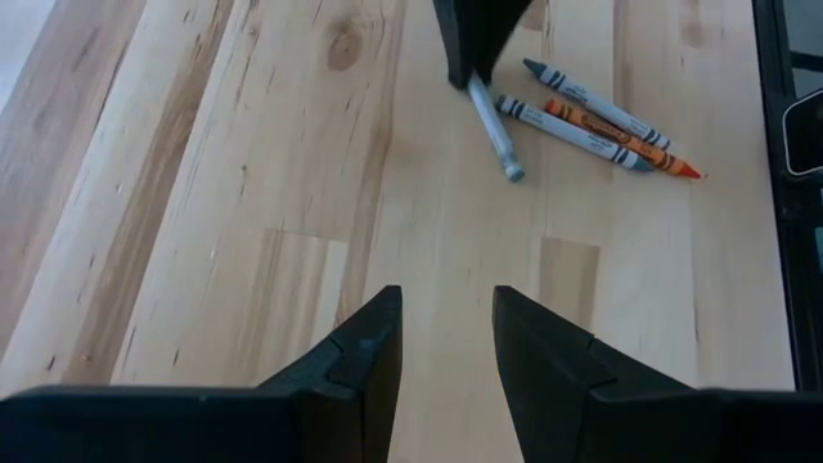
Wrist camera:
Q: Determine the axial distance between the fingertips and the crayon seen at (516, 108). Give it in centimeters.
A: 13.6
Q: Relative to the gripper, is the crayon seen at (516, 108) on the left? (Y/N)
A: N
